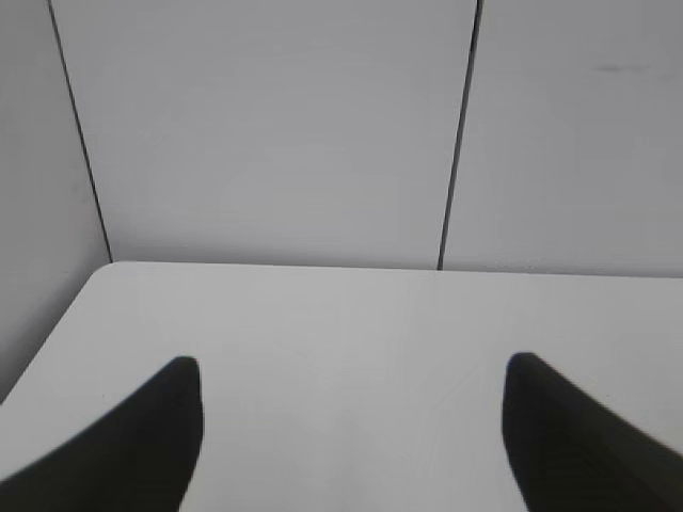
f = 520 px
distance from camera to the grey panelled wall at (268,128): 525 millimetres
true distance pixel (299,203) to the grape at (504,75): Grape not visible
